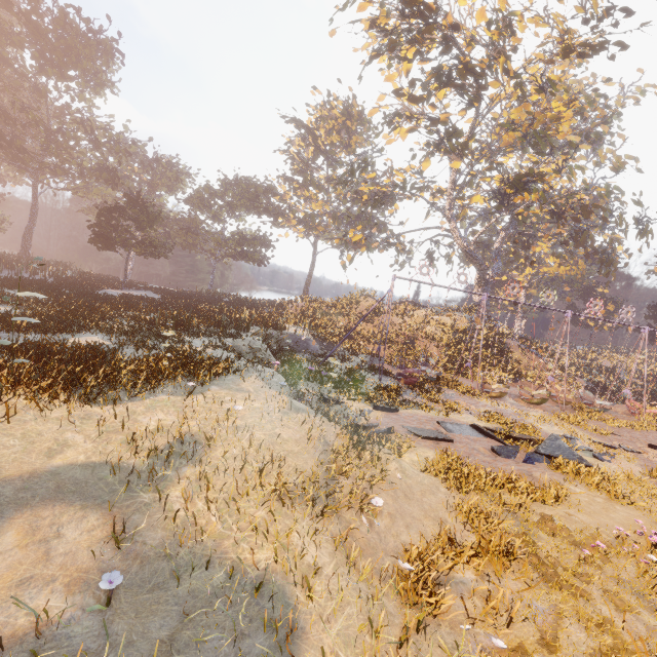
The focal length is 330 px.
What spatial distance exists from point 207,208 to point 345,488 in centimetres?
4912

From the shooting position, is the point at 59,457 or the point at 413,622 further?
the point at 59,457

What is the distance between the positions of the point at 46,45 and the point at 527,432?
51.2 m

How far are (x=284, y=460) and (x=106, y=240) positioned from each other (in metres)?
31.1

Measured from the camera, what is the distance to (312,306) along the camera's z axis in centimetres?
3588

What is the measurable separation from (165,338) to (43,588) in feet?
38.2

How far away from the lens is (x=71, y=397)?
24.7 feet

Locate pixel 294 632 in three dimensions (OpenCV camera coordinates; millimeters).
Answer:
(-400, 3540, 3820)

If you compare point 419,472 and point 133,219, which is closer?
point 419,472

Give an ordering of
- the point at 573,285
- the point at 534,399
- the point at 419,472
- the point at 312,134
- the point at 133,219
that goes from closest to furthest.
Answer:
the point at 419,472
the point at 534,399
the point at 133,219
the point at 312,134
the point at 573,285

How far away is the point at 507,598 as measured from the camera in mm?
4715

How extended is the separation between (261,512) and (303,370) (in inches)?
480

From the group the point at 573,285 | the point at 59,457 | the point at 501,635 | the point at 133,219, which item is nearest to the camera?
the point at 501,635

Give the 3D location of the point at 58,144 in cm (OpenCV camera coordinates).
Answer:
(-2849, -1940, 3459)

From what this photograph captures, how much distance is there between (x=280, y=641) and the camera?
147 inches

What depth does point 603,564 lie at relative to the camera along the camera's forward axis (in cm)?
631

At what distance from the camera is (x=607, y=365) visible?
4462 cm

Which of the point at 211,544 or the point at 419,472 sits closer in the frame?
the point at 211,544

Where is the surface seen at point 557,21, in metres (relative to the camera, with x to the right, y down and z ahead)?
(11.81, -15.82, 16.91)

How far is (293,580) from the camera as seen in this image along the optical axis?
4438 mm

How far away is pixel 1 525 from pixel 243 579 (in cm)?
327

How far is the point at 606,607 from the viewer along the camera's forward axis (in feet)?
17.3

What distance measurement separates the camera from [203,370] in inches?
424
